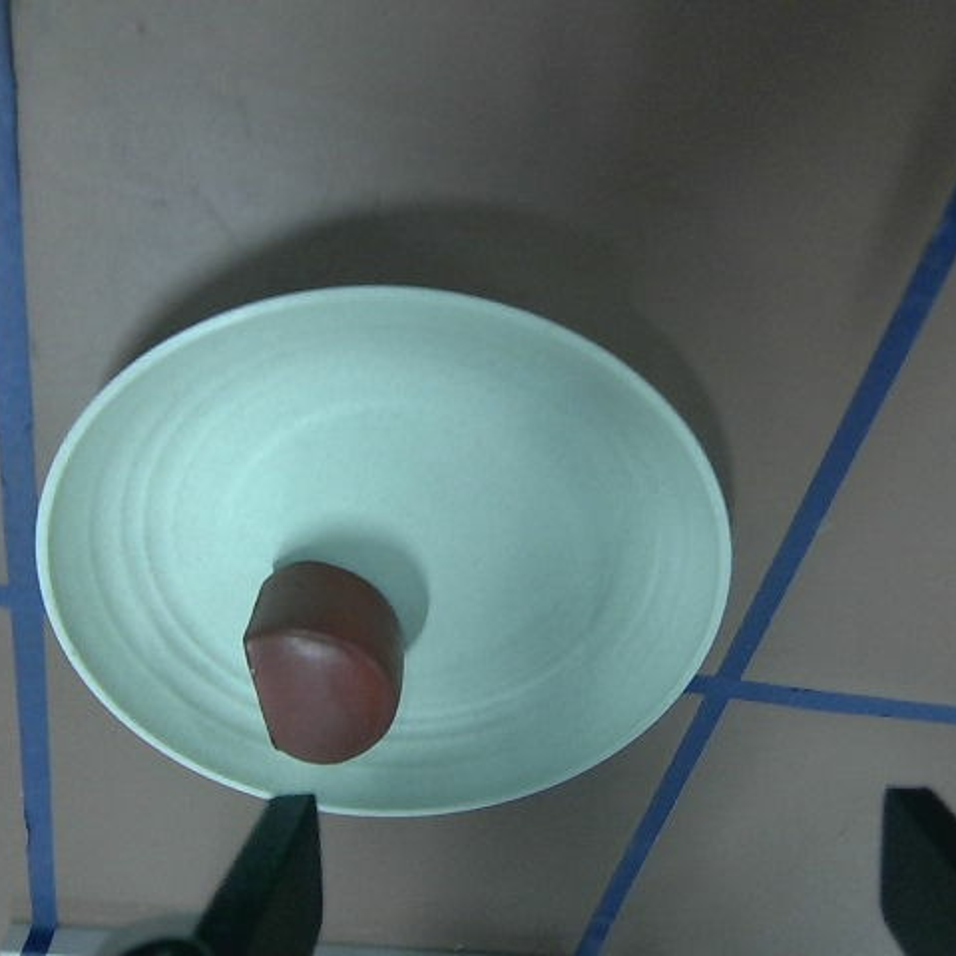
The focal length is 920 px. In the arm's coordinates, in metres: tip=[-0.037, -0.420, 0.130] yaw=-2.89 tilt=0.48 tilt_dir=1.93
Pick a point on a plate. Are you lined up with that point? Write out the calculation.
Plate: at (423, 439)
Where the gripper would land: (539, 435)
Offset right in the image ≈ -0.034 m
Offset up in the image ≈ 0.000 m
Image right, in the arm's axes = (cos(yaw), sin(yaw)) = (cos(-2.89), sin(-2.89)) = (-0.969, -0.249)
Image up, in the arm's axes = (-sin(yaw), cos(yaw)) = (0.249, -0.969)
Move = offset right * image right + offset up * image up = -0.034 * (-0.969, -0.249) + 0.000 * (0.249, -0.969) = (0.033, 0.008) m
New position = tip + move = (-0.037, -0.420) + (0.033, 0.008) = (-0.004, -0.412) m
Distance to move = sqrt(0.033^2 + 0.008^2) = 0.034 m
Lined up (within 0.02 m)? 0.034 >= 0.02, so no
